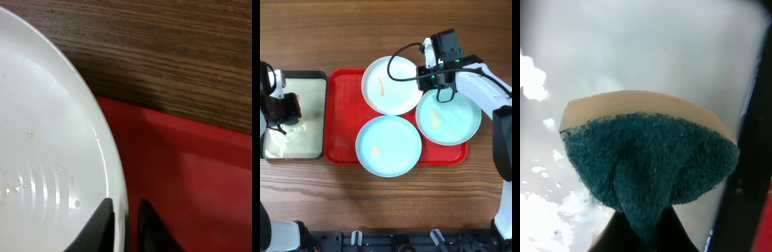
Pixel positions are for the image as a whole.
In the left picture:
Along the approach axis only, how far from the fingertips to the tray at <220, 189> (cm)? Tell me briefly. 1.3 centimeters ahead.
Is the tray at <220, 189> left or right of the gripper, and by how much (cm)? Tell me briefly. 4.5 centimeters right or so.
